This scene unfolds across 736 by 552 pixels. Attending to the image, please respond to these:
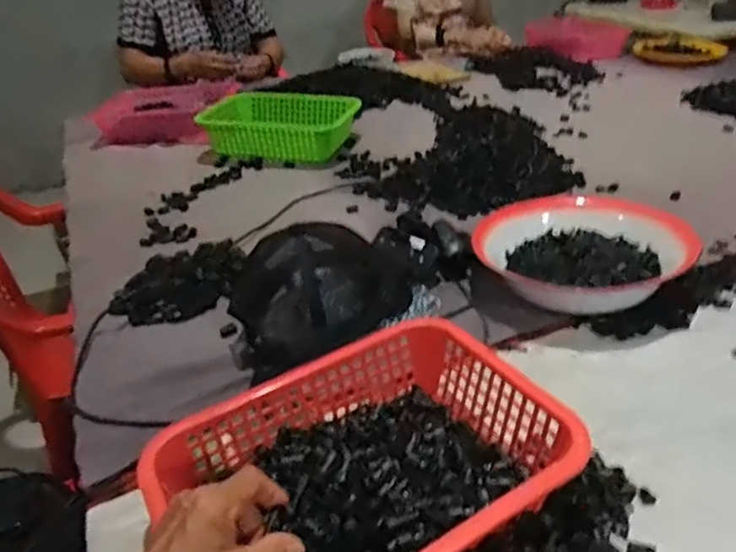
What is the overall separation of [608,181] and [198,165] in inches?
29.48

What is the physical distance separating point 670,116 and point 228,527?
126.4 centimetres

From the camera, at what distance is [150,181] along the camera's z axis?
3.651 feet

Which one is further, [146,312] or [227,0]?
[227,0]

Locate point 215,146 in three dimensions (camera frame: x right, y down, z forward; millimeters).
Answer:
(-296, -251, 1176)

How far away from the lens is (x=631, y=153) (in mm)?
1143

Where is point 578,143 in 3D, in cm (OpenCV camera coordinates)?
(41.9, -26.5, 120.7)

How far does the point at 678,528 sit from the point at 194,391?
1.503 feet

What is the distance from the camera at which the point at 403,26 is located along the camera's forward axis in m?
1.974

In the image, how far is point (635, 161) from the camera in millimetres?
1098

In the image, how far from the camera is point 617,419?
0.563 metres

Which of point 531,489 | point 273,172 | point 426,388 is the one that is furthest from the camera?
point 273,172

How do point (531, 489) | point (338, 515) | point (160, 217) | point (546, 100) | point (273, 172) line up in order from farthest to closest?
point (546, 100)
point (273, 172)
point (160, 217)
point (338, 515)
point (531, 489)

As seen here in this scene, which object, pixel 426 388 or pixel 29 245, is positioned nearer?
pixel 426 388

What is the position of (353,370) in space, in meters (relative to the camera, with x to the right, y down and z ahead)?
(-0.014, 0.088, 0.560)

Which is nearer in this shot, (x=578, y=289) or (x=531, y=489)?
(x=531, y=489)

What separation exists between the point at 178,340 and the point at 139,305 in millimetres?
97

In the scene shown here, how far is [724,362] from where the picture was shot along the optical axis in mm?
632

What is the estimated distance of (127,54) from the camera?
1653mm

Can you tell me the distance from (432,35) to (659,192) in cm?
119.1

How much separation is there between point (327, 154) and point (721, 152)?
731 mm

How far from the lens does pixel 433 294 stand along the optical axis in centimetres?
75.2

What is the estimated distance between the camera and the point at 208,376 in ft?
2.114
